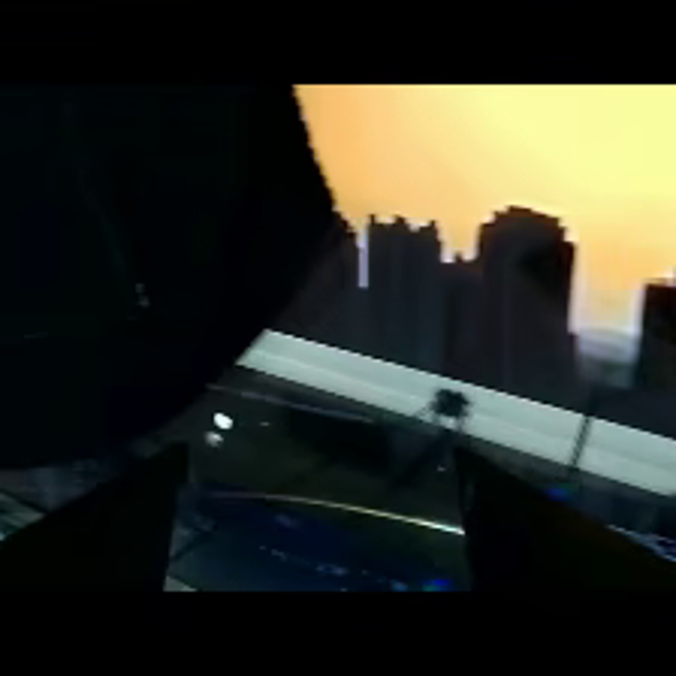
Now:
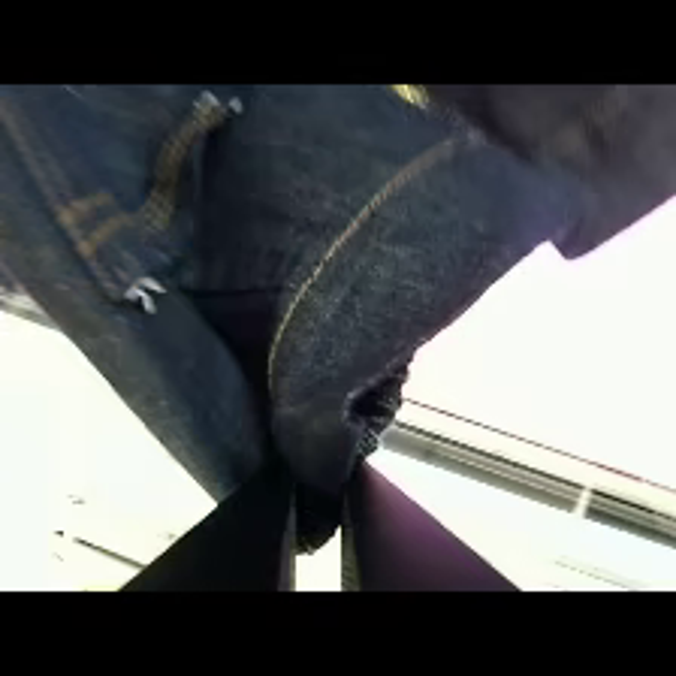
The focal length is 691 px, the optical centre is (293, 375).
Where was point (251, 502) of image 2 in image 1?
on the gripper
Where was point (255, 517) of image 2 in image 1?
on the gripper
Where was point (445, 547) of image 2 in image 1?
on the gripper
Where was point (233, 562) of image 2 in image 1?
on the gripper
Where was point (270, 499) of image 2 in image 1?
on the gripper
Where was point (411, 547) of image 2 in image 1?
on the gripper
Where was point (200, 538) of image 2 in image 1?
on the gripper
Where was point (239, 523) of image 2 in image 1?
on the gripper
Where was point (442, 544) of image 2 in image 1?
on the gripper
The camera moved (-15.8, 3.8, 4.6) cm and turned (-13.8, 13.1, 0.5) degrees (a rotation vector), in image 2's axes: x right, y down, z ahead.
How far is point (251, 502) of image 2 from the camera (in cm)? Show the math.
In image 1: it moves with the camera, so can't triangulate
Estimated depth ≈ 13.2 cm
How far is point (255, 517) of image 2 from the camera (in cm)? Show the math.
In image 1: it moves with the camera, so can't triangulate
Estimated depth ≈ 12.5 cm
